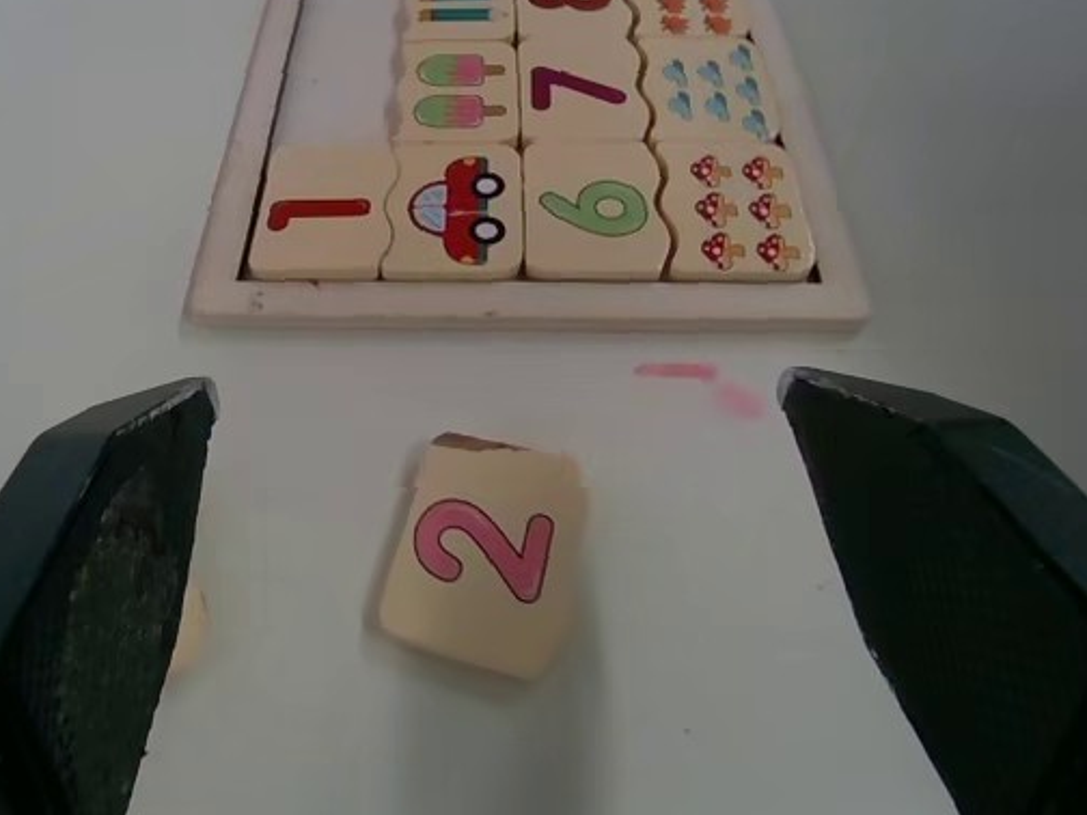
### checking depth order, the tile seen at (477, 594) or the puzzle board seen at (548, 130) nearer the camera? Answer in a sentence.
Of the tile seen at (477, 594) and the puzzle board seen at (548, 130), the camera is closer to the tile.

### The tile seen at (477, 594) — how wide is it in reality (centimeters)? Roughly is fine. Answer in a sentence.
The tile seen at (477, 594) is approximately 3 centimetres in width.

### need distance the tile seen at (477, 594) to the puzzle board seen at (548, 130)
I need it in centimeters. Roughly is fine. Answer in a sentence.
As the crow flies, the tile seen at (477, 594) to the puzzle board seen at (548, 130) is 10 centimetres.

